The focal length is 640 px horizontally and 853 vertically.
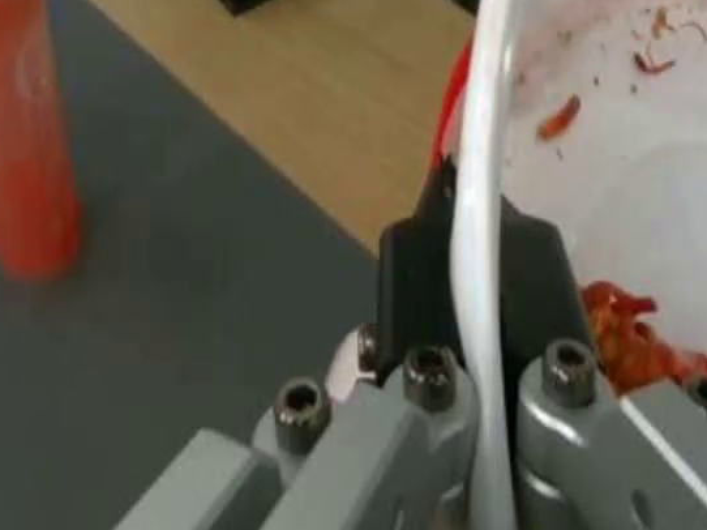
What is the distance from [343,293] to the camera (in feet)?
1.525

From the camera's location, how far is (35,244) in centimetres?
43.3

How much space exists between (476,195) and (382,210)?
402 millimetres

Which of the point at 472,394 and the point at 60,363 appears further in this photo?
the point at 60,363

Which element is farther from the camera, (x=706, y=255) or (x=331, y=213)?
(x=331, y=213)

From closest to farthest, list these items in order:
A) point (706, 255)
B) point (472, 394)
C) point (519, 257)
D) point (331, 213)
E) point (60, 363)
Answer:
1. point (472, 394)
2. point (519, 257)
3. point (706, 255)
4. point (60, 363)
5. point (331, 213)

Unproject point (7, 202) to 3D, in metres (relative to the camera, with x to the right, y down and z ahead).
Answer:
(-0.212, -0.030, 0.404)

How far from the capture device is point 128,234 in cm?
47.7

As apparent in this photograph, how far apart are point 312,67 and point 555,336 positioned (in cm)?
52.1

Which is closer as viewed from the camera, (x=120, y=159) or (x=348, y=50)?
(x=120, y=159)

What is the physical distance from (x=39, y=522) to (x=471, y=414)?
0.351 metres

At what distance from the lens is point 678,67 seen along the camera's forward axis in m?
0.179

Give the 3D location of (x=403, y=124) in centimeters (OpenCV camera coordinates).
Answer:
(4.7, -9.6, 56.4)

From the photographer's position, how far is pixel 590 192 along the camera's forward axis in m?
0.177

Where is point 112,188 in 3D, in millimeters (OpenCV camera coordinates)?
(-184, -45, 500)

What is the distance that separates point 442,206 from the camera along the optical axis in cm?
12.6

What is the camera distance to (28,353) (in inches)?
16.68

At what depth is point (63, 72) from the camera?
563mm

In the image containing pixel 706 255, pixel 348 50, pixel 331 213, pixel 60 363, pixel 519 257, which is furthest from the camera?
pixel 348 50

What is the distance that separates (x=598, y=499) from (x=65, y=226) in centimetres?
42.8

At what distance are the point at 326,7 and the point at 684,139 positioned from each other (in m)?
0.512

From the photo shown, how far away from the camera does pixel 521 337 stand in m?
0.102
